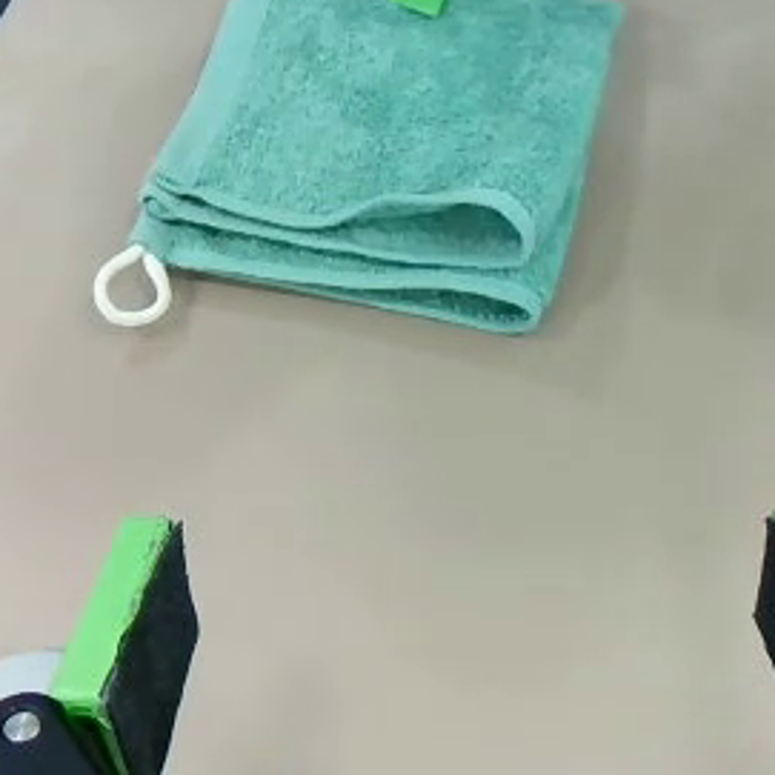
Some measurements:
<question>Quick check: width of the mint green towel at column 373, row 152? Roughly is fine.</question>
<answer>7 inches</answer>
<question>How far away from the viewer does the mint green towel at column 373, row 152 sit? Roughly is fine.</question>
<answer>16 inches</answer>
